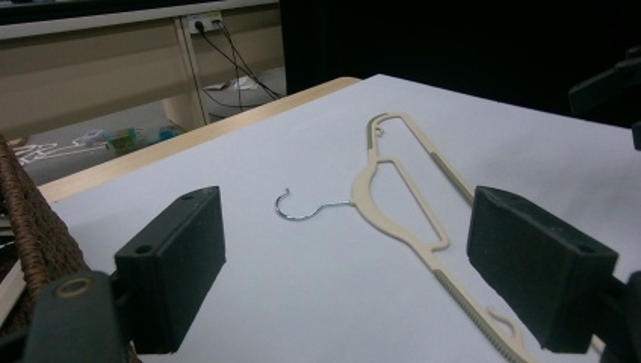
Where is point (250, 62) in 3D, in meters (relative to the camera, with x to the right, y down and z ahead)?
(-0.392, -0.659, 1.814)

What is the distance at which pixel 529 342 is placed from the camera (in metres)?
0.215

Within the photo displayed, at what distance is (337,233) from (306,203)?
5.6cm

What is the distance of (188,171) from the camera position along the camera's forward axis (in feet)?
1.321

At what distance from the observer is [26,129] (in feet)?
4.277

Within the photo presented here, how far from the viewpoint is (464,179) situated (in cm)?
37.1

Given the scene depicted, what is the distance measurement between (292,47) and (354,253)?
136.8 centimetres

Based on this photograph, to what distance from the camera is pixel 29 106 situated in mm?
1280

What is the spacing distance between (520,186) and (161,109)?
7.857 ft

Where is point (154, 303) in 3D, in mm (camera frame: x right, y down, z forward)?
(-34, 25, 67)

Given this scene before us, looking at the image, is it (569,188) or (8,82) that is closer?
(569,188)

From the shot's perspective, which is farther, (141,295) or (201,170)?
(201,170)

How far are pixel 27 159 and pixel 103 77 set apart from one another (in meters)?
0.842

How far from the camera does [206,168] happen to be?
408mm

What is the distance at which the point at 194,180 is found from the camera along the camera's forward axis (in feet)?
1.265

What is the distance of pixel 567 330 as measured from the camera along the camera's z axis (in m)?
0.069

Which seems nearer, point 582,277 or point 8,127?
point 582,277
